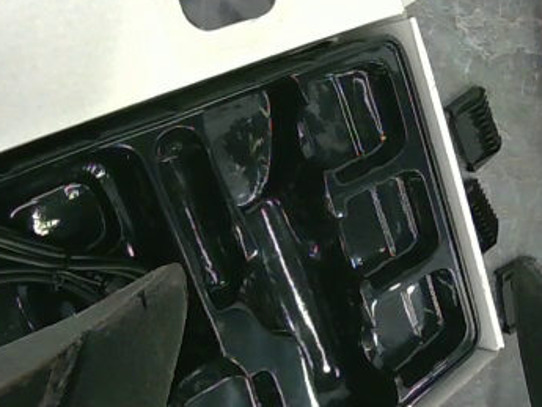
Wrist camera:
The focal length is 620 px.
the black moulded plastic tray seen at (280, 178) distance (gripper tips) - 156 mm
